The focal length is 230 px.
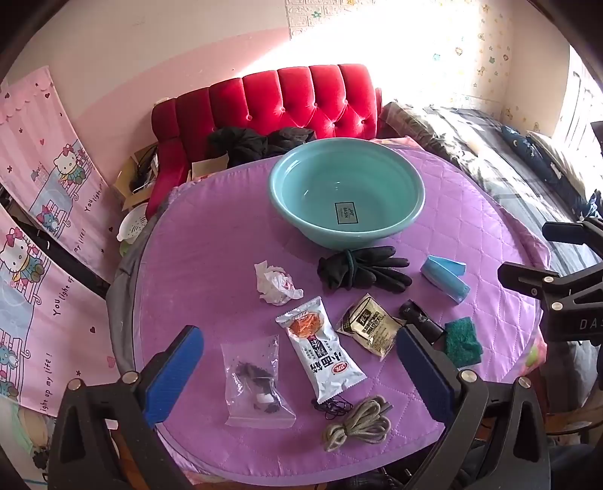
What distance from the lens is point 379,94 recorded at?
1123 mm

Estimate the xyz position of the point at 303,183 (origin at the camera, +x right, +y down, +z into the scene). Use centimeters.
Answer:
(1.4, -15.8, 45.6)

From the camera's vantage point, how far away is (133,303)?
368 millimetres

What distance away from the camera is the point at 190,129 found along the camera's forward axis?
97.1 cm

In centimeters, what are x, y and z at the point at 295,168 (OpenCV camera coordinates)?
(-0.4, -18.2, 43.2)

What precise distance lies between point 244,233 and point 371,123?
1.166 metres

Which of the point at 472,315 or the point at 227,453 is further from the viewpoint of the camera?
the point at 472,315

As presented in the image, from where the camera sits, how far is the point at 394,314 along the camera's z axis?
0.331 metres

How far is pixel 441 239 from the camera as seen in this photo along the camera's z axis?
38.4cm

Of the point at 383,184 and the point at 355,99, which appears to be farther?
the point at 355,99

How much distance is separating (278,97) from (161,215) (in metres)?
0.902

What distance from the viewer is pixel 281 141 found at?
1010 mm

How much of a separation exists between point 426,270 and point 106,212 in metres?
1.671

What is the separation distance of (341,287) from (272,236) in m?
0.161

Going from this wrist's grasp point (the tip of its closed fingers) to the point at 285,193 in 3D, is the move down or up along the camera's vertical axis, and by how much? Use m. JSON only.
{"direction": "up", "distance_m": 0.156}

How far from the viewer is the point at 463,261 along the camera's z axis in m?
0.351

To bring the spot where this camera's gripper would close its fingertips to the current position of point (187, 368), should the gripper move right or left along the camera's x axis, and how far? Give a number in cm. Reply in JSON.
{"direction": "left", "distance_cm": 5.1}

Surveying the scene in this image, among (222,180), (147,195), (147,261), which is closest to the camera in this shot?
(147,261)

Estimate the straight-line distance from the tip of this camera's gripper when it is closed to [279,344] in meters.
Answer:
0.217

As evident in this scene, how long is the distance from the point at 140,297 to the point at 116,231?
4.110 feet

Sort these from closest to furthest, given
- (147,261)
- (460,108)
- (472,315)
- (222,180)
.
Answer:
(472,315)
(147,261)
(222,180)
(460,108)

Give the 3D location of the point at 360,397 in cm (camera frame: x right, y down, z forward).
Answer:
(8.8, 18.9, 27.4)

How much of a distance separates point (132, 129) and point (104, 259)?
0.798 metres

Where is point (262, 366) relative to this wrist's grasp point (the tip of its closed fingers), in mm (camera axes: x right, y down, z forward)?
(-49, 114, 172)

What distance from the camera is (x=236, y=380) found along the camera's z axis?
0.296 meters

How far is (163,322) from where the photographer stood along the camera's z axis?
35.0 centimetres

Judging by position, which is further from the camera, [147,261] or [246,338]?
[147,261]
